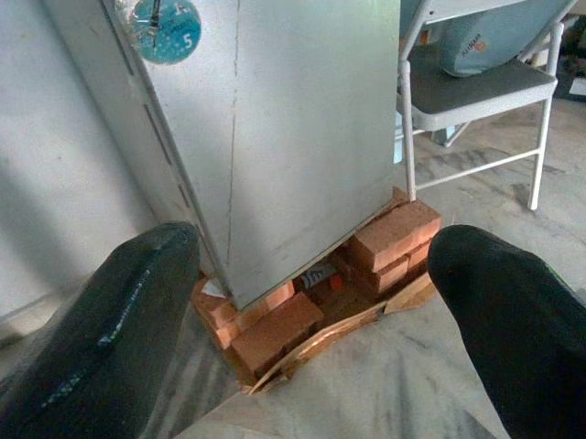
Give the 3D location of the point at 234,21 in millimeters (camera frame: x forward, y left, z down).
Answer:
(453, 73, -242)

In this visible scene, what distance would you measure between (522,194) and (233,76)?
42.23 inches

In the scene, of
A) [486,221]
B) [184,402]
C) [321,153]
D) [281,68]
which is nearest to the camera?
[281,68]

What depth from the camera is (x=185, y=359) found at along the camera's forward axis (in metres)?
0.919

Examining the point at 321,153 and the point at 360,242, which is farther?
the point at 360,242

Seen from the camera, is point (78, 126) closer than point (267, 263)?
No

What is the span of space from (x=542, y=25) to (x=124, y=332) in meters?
1.146

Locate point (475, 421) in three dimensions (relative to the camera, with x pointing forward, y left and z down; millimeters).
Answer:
(742, -363, 403)

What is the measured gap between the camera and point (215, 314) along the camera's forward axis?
0.784 m

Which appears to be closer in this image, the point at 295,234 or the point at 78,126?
the point at 295,234

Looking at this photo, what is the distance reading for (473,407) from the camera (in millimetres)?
761

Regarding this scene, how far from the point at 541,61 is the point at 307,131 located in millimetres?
819

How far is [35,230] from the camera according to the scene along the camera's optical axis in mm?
916

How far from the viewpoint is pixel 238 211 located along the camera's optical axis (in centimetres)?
59.6

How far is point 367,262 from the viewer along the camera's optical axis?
866 mm

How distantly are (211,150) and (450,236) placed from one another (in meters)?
0.458

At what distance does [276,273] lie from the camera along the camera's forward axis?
740mm

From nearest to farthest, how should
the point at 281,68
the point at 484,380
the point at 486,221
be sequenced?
the point at 484,380
the point at 281,68
the point at 486,221

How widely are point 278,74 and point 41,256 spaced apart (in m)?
0.818

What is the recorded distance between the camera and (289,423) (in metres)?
0.782

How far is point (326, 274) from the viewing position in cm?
102.5

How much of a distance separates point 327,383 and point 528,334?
0.837 meters

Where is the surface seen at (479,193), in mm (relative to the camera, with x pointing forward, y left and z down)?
(1212, -603, -87)
